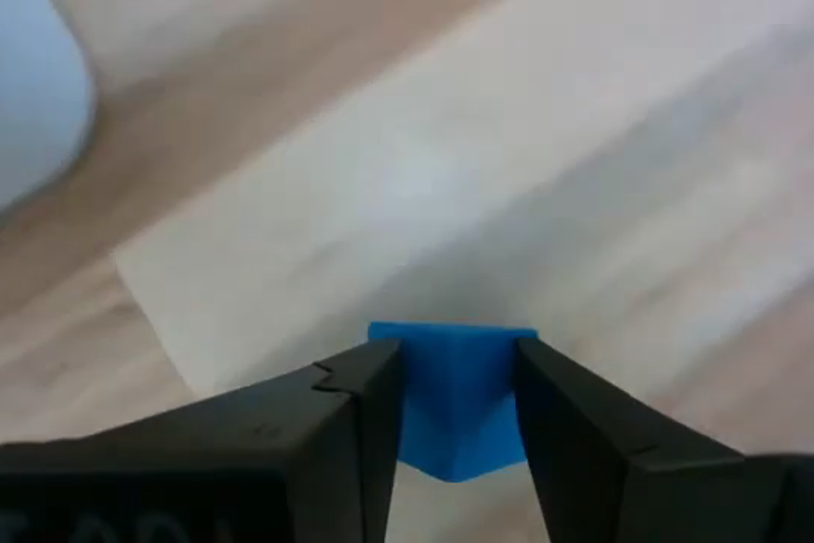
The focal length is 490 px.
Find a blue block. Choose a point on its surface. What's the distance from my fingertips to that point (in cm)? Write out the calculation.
Where the fingertips would meet: at (457, 362), depth: about 11.0 cm
Blue block: at (452, 395), depth: about 9.9 cm
Ahead = object depth - fingertip depth = 9.9 - 11.0 = -1.1 cm
Right of the fingertips: about -0.2 cm
Down from the fingertips: about 0.5 cm
Straight-line distance = sqrt(ahead^2 + right^2 + down^2) = sqrt((-1.1)^2 + (-0.2)^2 + 0.5^2) = 1.2 cm
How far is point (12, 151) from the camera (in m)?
0.11
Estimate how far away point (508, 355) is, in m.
0.10
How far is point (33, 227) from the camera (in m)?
0.12
